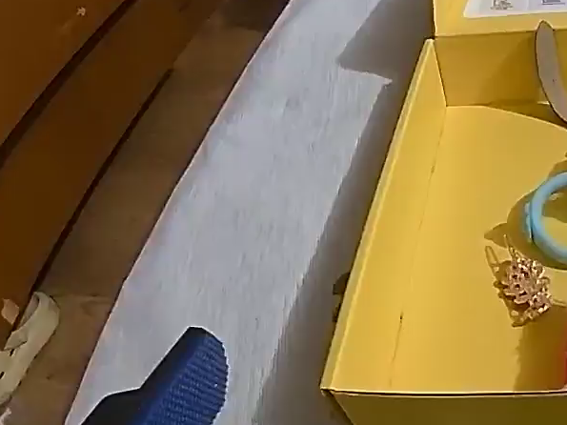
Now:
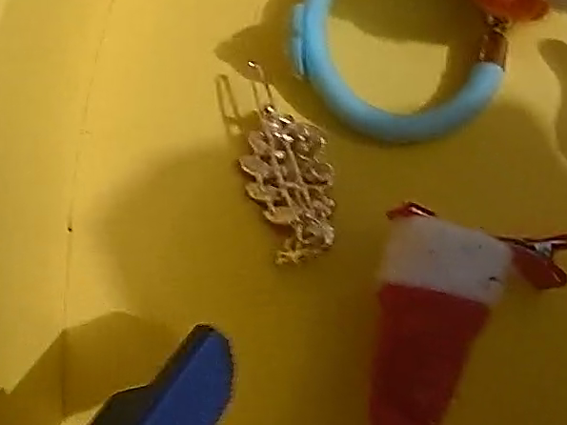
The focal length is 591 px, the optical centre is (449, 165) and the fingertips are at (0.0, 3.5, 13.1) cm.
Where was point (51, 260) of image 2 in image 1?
[391, 325]
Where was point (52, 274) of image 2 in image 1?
[389, 336]
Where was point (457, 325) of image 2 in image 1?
out of view
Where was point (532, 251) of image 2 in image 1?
out of view
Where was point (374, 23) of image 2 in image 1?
out of view
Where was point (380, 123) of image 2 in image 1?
out of view
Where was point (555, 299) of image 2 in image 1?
out of view
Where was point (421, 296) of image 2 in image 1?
out of view
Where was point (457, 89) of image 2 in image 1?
out of view
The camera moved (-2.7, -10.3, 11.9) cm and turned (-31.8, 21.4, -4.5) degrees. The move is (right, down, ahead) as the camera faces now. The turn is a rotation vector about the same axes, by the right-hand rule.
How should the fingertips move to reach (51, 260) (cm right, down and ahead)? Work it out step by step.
Same point in image 1: (391, 325)
Lens distortion: large, but it has little effect on this depth
Corrected for the turn = (391, 325) rotated by (31.8, -21.4, 4.5) degrees = (140, -33)
Shift in y = -33 − 260 = -293 px
Pixels from centre = -33 − 165 = -198 px
Depth = (focal length × move down − pixels from centre × move ahead) / shift = (591 × (-10.3) − (-198) × 11.9) / (-293) = (-6087.3 − (-2356.2)) / (-293) = -3731.1 / (-293) = 12.7 cm
Right of the camera ≈ -10.4 cm
Down from the camera ≈ 2.5 cm
Offset = (right, down, depth) − fingertips = (-10.4, 2.5, 12.7) − (0.0, 3.5, 13.1) = (-10.4, -1.0, -0.4) cm
Between the fingers? no
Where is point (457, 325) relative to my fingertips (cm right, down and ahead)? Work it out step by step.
Same point in image 1: out of view, so can't triangulate
Depth by eye ≈ 11.8 cm
Right of the camera = (x − centre x) × depth / focal length = (457 − 449) × 11.8 / 591 = 0.2 cm
Down from the camera = (y − centre y) × depth / focal length = (325 − 165) × 11.8 / 591 = 3.2 cm
Offset = (right, down, depth) − fingertips = (0.2, 3.2, 11.8) − (0.0, 3.5, 13.1) = (0.2, -0.3, -1.3) cm
Between the fingers? yes
